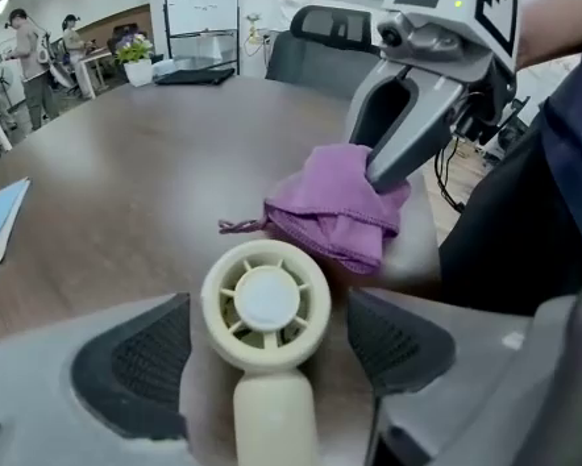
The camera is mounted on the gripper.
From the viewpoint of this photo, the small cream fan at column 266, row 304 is 10.7 centimetres away.
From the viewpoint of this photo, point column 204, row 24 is 132.2 centimetres away.
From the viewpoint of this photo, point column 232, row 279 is 12.2 centimetres away.
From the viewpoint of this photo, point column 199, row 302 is 12.9 centimetres away.
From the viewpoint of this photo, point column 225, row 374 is 10.8 centimetres away.
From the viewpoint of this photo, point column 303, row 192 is 13.7 centimetres away.
